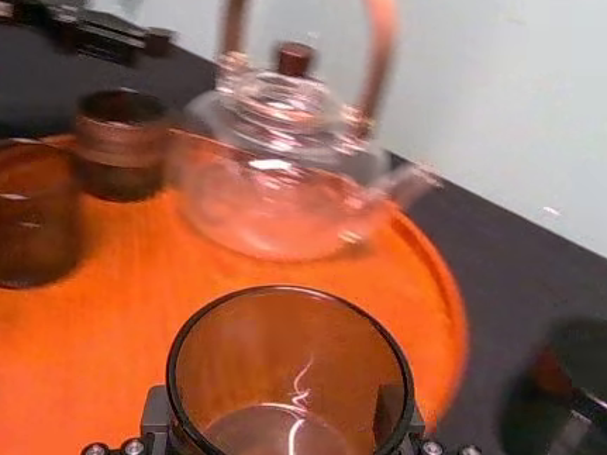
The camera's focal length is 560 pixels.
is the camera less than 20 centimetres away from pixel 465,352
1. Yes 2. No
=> 2.
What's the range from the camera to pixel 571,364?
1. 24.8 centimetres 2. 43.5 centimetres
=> 1.
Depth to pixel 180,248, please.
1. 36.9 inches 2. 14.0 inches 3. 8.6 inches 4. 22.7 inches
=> 2.
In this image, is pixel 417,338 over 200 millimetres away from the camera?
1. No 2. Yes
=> 2.
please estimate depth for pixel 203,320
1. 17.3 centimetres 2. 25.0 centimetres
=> 1.
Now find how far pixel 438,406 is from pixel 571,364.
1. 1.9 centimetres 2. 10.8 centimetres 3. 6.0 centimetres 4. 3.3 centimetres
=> 3.
